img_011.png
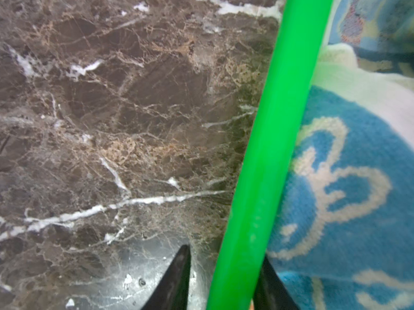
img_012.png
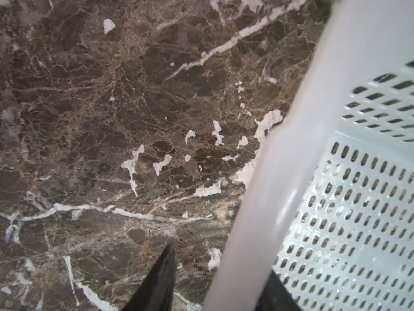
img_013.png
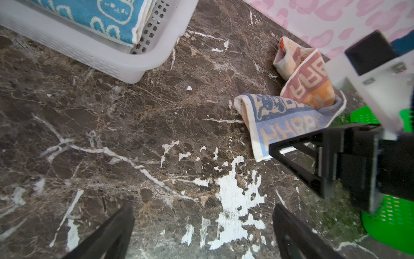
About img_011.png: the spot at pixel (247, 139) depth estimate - 0.156 m
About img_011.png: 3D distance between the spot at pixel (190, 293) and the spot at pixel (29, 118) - 0.200 m
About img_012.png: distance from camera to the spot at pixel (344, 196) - 0.147 m
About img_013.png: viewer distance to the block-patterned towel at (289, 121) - 0.292 m
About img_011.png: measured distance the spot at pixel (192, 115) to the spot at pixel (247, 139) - 0.053 m
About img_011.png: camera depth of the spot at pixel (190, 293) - 0.159 m
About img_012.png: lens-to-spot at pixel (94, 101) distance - 0.149 m
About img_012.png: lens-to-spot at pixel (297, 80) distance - 0.144 m
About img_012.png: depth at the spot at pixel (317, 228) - 0.151 m
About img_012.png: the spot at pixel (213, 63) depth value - 0.142 m
